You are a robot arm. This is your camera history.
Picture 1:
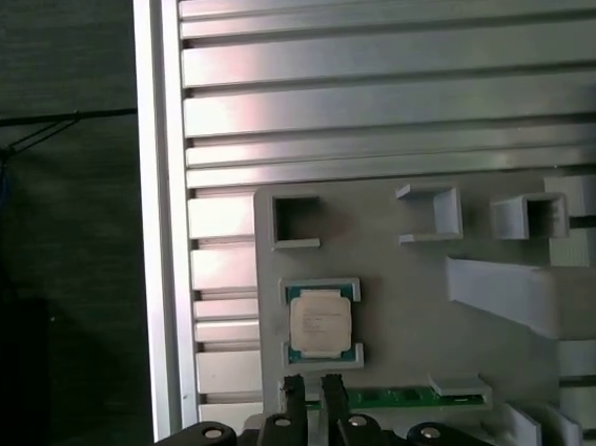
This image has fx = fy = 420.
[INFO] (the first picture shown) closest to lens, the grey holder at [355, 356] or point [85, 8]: The grey holder at [355, 356].
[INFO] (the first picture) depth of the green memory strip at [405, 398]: 29.3 centimeters.
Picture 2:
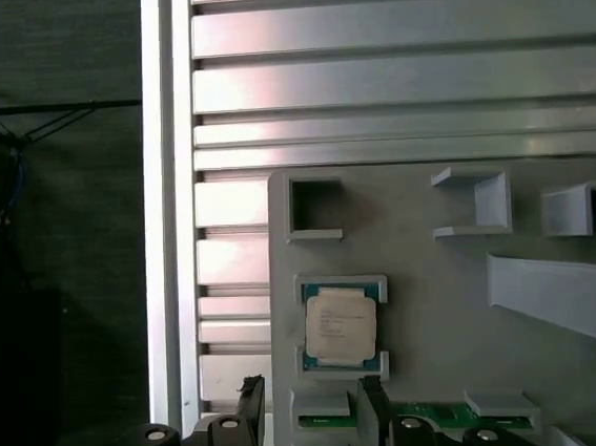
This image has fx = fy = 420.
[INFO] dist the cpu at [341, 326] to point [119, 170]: 106.8 centimeters.
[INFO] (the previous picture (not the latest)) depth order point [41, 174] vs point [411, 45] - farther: Point [41, 174].
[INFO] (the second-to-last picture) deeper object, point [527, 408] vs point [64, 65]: Point [64, 65].
